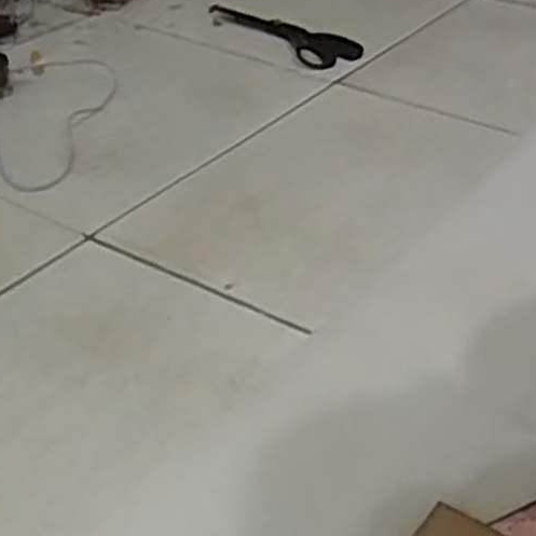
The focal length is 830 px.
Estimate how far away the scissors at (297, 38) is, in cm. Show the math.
Edges: (209, 13), (363, 52)
Real span across the line of sight ≈ 21.0 cm
Apparent span = √((363 - 209)² + (52 - 13)²) = 159 px
Depth = focal length · real span / apparent span = 830 · 21.0 / 159 = 109.6 cm
